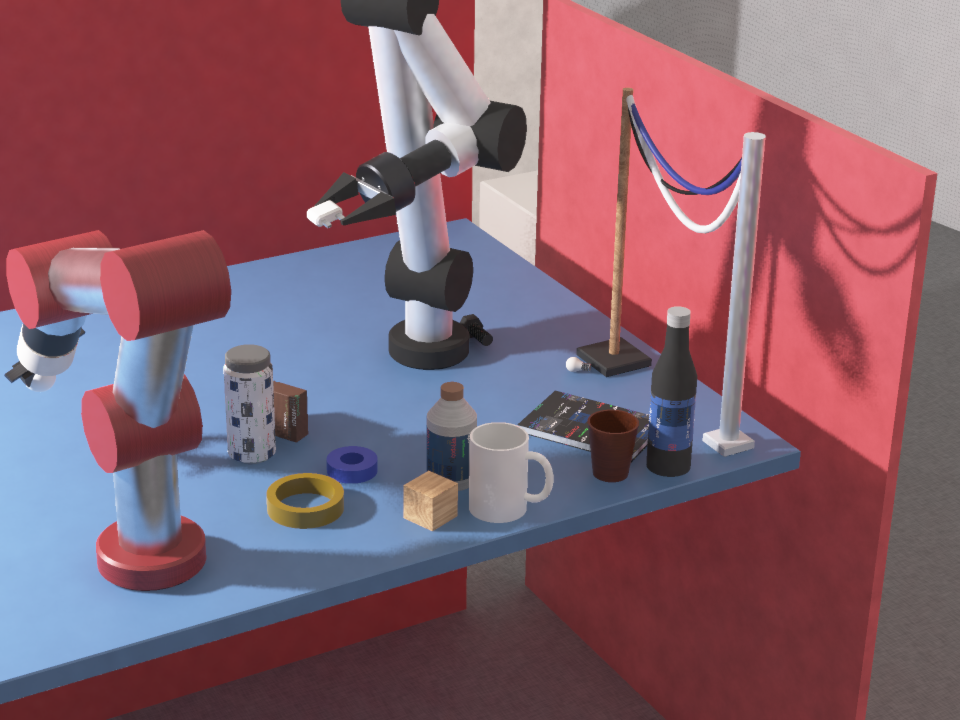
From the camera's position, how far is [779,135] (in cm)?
274.2

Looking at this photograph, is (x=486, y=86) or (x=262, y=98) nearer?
(x=262, y=98)

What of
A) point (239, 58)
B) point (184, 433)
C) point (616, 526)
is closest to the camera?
point (184, 433)

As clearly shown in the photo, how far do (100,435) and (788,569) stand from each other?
122.2 centimetres

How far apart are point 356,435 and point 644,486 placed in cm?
41.0

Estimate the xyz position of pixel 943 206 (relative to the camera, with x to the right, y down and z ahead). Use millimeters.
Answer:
(1352, -448, 5490)

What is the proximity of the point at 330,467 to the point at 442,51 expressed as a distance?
1.883 ft

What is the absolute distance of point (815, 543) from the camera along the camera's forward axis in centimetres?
287.7

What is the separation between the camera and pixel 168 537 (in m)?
2.27

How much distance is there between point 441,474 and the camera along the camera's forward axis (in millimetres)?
2470

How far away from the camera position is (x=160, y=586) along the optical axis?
225.5cm

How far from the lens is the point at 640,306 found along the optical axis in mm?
3176

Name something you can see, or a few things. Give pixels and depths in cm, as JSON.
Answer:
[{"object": "bottle", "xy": [672, 401], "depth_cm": 247.0}, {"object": "jar", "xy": [249, 404], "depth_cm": 248.7}]

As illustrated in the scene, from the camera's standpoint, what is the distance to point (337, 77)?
10.107 ft

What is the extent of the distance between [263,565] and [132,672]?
3.756 ft

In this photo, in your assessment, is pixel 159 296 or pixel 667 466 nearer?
pixel 159 296

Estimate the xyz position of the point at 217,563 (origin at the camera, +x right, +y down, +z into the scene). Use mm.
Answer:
(-323, 250, 2315)

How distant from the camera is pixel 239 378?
2.47 metres
